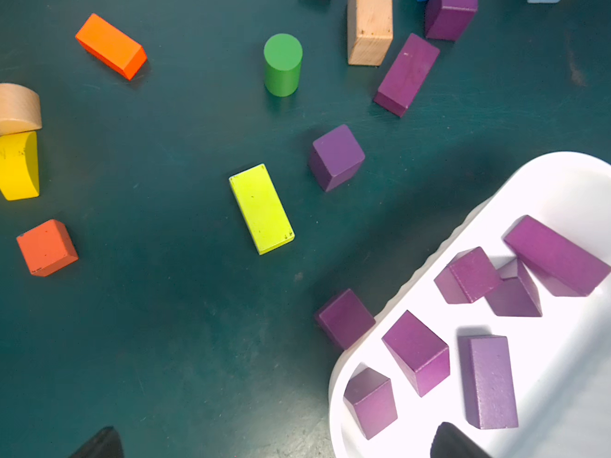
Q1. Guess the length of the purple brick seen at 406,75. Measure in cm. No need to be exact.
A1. 6

